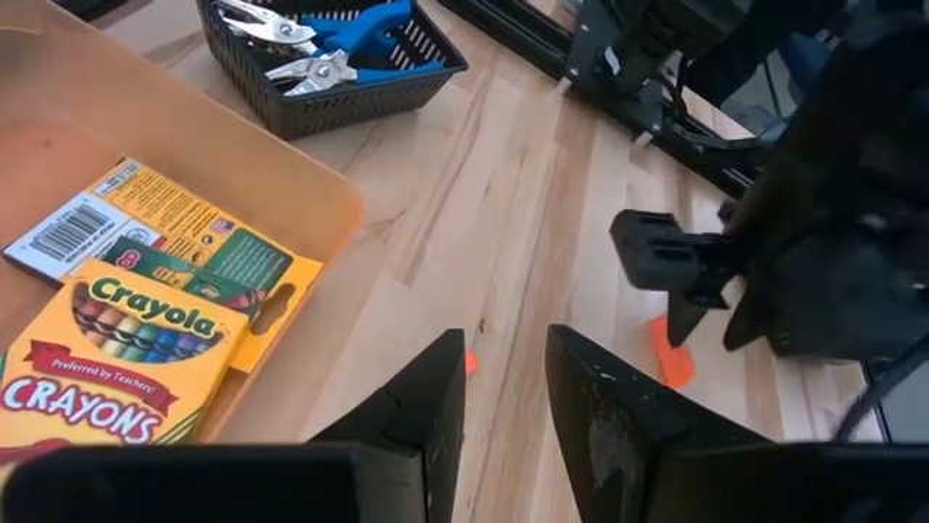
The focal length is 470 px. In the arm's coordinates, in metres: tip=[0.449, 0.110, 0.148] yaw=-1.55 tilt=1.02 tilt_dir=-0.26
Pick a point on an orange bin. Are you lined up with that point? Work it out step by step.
Orange bin: pixel (314, 189)
Going straight down, the gripper lands at: (353, 479)
Offset right in the image ≈ -0.051 m
Offset up in the image ≈ 0.128 m
Image right, in the arm's axes = (cos(yaw), sin(yaw)) = (cos(-1.55), sin(-1.55)) = (0.021, -1.000)
Image up, in the arm's axes = (-sin(yaw), cos(yaw)) = (1.000, 0.021)
Move = offset right × image right + offset up × image up = -0.051 × (0.021, -1.000) + 0.128 × (1.000, 0.021) = (0.127, 0.054) m
New position = tip + move = (0.449, 0.110) + (0.127, 0.054) = (0.576, 0.164) m
Distance to move = √(0.127² + 0.054²) = 0.138 m
Lined up (within 0.02 m)? 0.138 ≥ 0.02, so no
